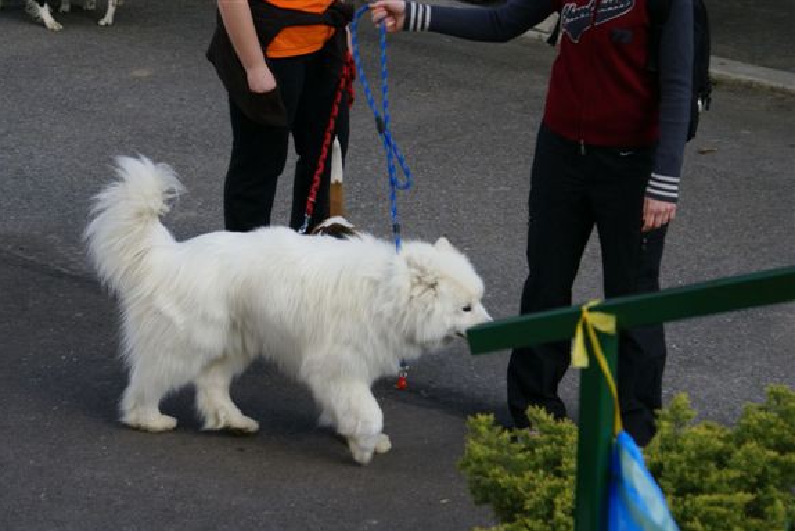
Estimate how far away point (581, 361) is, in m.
4.543
